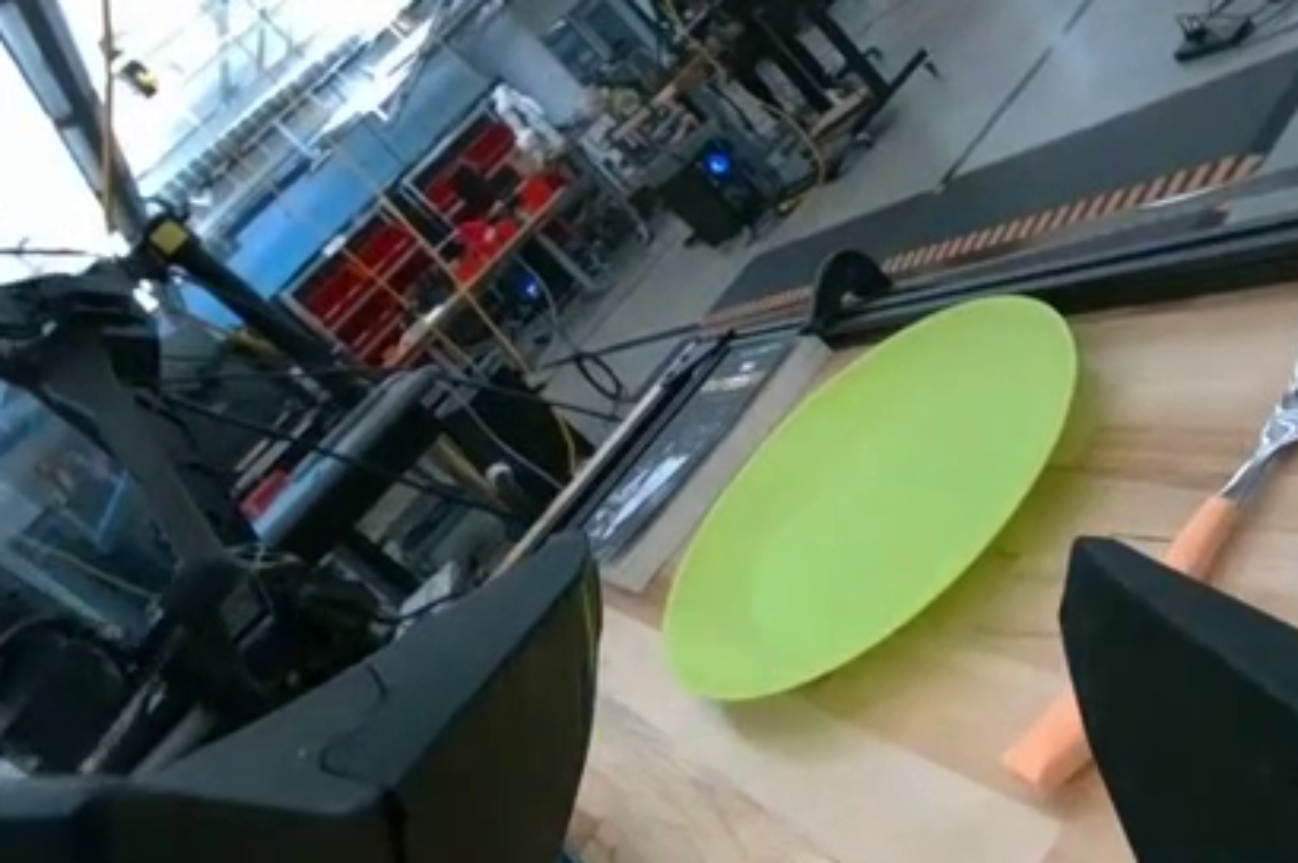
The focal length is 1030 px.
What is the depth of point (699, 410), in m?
0.78
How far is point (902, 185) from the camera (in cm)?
427.8
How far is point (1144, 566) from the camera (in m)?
0.10
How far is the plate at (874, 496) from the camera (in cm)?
48.3
